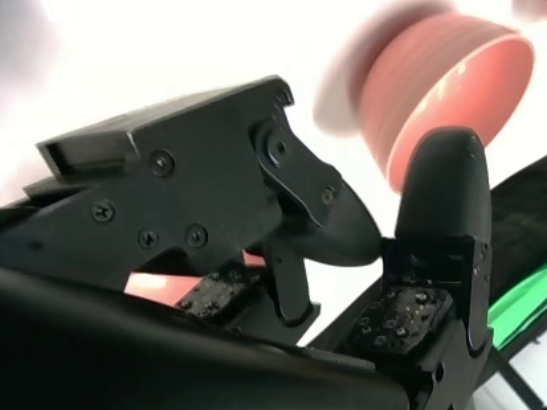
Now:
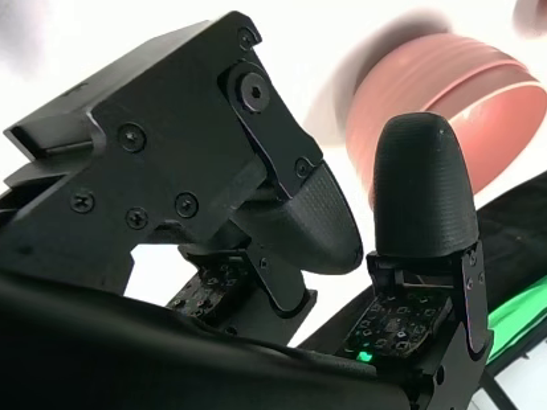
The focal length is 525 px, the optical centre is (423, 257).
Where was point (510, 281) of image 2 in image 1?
[518, 265]
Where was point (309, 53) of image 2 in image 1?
[321, 40]
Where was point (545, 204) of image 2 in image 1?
out of view
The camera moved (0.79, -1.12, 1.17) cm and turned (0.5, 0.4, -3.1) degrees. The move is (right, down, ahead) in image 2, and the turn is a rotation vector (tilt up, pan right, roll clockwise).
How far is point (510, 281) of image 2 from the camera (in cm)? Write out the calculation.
In image 1: (518, 265)
Lens distortion: small
Without the rotation = (518, 265) rotated by (-0.5, -0.4, 3.1) degrees = (514, 275)
Shift in y = 275 − 281 = -6 px, too small to triangulate
Depth ≈ 101.9 cm
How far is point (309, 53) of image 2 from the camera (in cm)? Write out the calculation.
In image 1: (321, 40)
Lens distortion: small
Without the rotation = (321, 40) rotated by (-0.5, -0.4, 3.1) degrees = (329, 40)
Shift in x = 329 − 309 = 20 px
Pixels from centre = 329 − 423 = -94 px
Depth = (focal length × move right − pixels from centre × move ahead) ÷ shift = (525 × 0.79 − (-94) × 1.17) ÷ 20 = (414.75 − (-109.98)) ÷ 20 = 524.73 ÷ 20 = 26.2 cm
